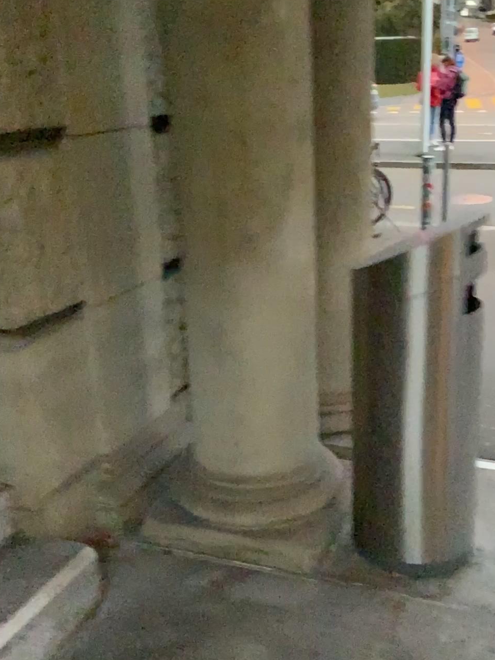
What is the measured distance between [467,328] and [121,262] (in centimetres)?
110

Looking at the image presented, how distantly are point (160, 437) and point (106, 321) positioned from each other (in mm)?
488

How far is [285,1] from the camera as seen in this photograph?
2.13m

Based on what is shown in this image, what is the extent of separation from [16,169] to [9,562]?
3.48 ft

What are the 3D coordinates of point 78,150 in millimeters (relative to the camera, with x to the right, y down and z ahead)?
(-480, -514, 2373)

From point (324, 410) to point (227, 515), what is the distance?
438 millimetres

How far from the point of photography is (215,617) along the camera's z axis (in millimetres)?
2262

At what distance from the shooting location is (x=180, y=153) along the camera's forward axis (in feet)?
7.76

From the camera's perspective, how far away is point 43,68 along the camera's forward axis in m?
2.19

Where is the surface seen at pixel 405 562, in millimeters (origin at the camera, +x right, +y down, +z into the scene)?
(458, 673, 2380)

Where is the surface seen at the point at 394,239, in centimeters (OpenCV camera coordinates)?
(54, -33, 302)

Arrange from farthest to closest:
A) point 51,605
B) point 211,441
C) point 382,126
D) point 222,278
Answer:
point 382,126, point 211,441, point 222,278, point 51,605

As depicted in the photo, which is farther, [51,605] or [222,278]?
[222,278]

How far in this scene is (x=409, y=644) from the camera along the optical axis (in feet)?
6.96

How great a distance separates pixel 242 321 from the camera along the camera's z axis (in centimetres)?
238

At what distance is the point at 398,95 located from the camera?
291 cm

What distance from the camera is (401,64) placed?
114 inches

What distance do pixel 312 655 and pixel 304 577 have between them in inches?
13.5

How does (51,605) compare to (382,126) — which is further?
(382,126)

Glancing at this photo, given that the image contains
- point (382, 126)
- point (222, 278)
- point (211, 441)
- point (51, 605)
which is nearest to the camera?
point (51, 605)

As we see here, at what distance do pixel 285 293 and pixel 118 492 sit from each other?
87cm

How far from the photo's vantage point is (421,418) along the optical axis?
224 centimetres
